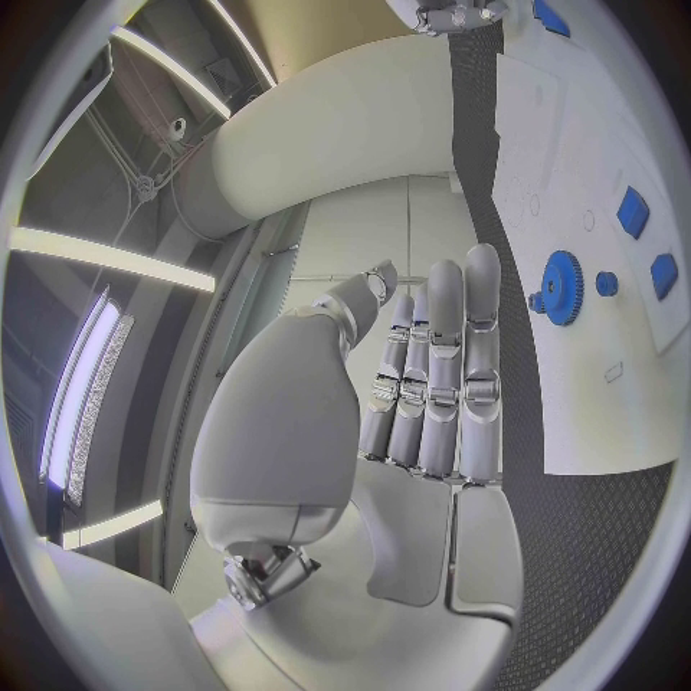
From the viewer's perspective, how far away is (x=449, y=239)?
108.8cm

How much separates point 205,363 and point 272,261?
977 mm

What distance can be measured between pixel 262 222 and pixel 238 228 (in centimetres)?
31.4

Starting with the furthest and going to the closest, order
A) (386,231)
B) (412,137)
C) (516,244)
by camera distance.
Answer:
(386,231), (412,137), (516,244)

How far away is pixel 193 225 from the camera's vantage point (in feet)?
4.446

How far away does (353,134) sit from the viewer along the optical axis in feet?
2.948

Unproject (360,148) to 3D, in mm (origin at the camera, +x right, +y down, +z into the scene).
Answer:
(73, -982, 971)

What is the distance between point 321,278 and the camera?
1267 millimetres

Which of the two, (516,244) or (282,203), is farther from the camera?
(282,203)

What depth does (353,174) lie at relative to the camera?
112.7 centimetres

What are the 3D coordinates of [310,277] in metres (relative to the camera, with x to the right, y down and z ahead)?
(-0.266, -0.392, 1.303)

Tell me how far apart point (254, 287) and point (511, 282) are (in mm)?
1878

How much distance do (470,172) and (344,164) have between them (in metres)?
0.926

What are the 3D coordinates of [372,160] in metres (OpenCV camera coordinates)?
(0.149, -0.956, 1.028)

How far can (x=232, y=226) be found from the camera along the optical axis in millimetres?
1460

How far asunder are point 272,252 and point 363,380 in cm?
148.9

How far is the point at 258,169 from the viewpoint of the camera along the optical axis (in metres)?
1.077

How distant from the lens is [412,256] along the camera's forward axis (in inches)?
44.29

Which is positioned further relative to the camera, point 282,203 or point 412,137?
point 282,203

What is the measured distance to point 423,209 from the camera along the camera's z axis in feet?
4.017

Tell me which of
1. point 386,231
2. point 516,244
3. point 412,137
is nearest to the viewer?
point 516,244

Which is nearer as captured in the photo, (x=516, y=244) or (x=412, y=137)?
(x=516, y=244)

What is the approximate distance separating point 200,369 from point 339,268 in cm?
118.9
